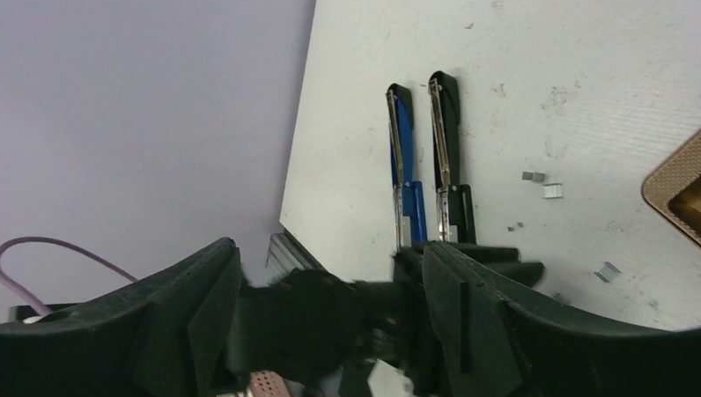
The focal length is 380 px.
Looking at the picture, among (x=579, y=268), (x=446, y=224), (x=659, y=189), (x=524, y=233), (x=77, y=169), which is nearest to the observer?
(x=659, y=189)

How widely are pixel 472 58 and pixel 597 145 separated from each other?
18.1 cm

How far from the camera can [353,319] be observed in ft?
0.650

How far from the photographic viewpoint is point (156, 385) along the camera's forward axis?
7.9 cm

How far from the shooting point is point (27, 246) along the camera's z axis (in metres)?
0.697

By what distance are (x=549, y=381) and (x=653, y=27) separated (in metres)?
0.351

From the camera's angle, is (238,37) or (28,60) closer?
(28,60)

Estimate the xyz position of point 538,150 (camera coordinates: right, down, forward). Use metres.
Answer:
(0.182, -0.047, 0.375)

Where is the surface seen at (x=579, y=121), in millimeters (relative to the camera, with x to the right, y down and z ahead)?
(204, -69, 343)

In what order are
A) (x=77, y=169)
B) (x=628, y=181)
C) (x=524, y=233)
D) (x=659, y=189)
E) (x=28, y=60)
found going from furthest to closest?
(x=77, y=169)
(x=28, y=60)
(x=524, y=233)
(x=628, y=181)
(x=659, y=189)

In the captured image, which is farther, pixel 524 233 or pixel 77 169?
pixel 77 169

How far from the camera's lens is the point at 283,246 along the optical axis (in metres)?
0.875

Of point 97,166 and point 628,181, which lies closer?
point 628,181

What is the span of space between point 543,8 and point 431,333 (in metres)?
0.330

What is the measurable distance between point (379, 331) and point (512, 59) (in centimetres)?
31.6

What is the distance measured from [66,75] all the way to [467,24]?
65.5 cm

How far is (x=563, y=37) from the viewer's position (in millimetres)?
359

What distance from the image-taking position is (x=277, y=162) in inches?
34.87

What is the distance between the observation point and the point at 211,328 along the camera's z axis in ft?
0.373

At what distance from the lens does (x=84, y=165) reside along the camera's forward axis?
691mm

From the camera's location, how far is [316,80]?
0.783 meters

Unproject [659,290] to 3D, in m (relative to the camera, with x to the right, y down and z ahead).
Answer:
(0.231, 0.068, 0.290)

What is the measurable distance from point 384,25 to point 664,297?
49.6 centimetres
